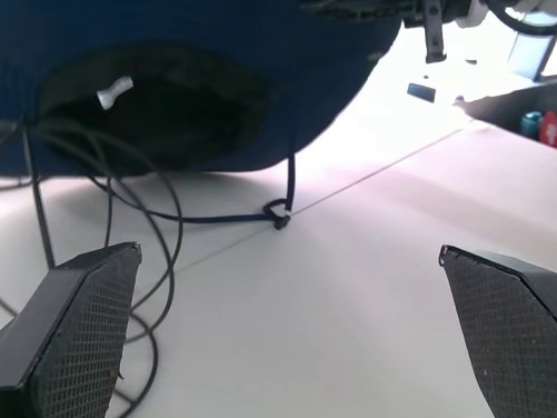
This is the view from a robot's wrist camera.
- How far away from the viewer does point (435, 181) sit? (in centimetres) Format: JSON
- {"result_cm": 55.8}
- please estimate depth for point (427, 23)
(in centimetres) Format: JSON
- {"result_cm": 31.9}
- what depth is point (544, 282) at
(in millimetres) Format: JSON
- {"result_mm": 72}
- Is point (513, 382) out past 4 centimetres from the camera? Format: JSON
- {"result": true}
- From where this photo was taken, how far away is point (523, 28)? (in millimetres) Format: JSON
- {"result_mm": 333}
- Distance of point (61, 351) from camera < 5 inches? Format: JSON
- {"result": true}
